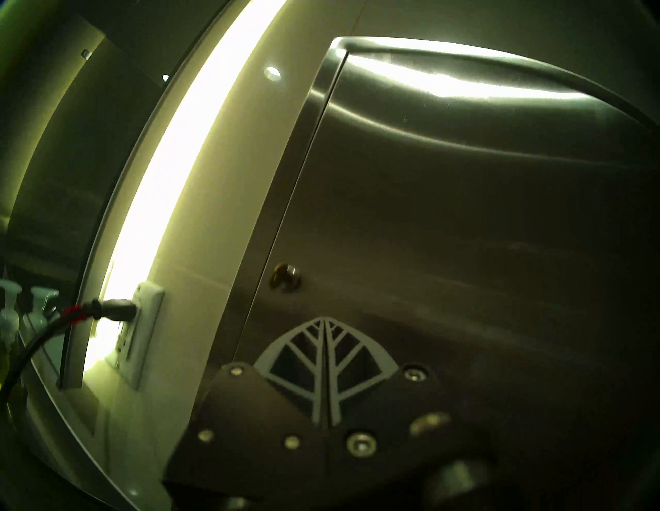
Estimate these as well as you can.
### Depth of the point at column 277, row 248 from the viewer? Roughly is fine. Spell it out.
nine inches

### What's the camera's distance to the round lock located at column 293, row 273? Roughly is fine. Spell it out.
eight inches

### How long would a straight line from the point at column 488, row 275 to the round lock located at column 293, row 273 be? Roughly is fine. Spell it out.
six inches

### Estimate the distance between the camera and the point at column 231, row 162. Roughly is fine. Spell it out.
ten inches

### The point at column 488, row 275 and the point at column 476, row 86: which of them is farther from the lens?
the point at column 476, row 86

